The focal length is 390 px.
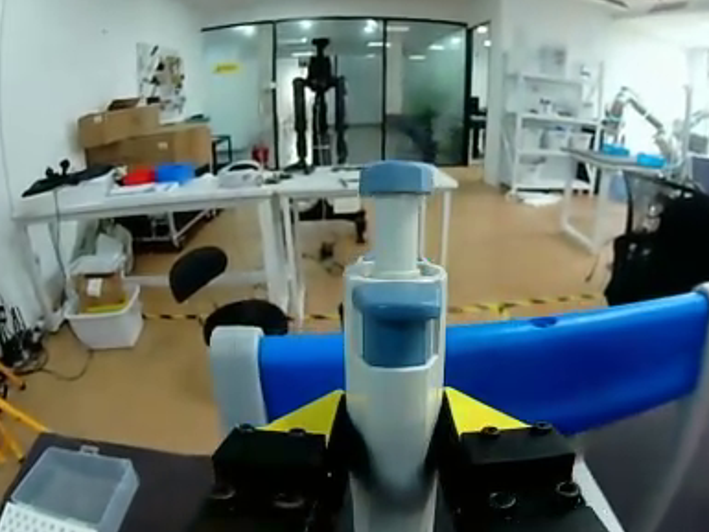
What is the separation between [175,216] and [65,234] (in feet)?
3.05

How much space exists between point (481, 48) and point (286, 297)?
4.81m

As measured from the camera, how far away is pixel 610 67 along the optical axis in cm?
372.9

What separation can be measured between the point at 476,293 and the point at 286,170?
51.26 inches

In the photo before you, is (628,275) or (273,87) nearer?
(628,275)

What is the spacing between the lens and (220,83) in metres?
4.99

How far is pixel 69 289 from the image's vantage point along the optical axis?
1794 mm

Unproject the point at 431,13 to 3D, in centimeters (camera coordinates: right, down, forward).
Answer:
(104.2, -362.7, 470.0)

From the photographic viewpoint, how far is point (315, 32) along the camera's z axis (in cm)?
481.3

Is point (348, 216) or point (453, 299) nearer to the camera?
point (453, 299)

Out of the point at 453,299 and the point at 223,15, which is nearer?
the point at 453,299

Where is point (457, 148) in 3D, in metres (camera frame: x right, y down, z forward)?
(1.553, -1.792, 5.613)

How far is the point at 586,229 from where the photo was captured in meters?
3.14

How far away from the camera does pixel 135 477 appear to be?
0.34 m

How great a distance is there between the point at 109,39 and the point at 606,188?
175.41 inches

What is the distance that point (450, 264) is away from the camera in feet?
8.66

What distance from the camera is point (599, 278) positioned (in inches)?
91.13

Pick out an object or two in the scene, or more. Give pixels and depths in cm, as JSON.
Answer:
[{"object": "blue stand", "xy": [575, 363], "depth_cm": 16.9}, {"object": "pipette", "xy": [395, 341], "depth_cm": 8.8}]
